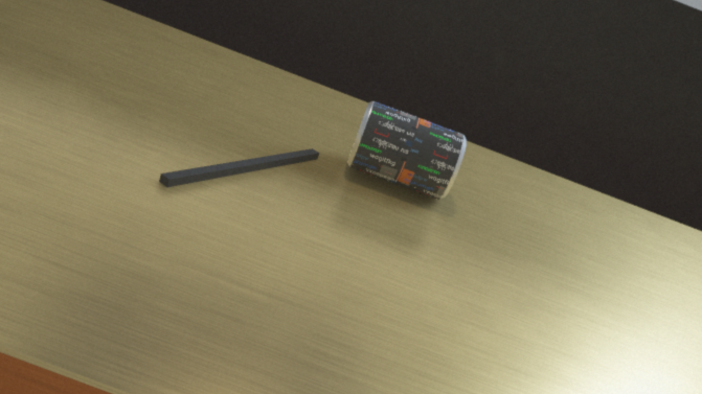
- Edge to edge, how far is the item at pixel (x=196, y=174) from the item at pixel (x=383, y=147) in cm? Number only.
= 3.0
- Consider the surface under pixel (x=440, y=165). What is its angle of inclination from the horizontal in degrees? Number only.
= 76
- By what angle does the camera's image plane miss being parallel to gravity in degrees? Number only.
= 22
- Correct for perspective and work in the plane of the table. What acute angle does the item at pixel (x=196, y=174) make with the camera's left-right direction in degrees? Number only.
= 55
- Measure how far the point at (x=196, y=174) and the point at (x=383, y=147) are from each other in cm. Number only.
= 20.4
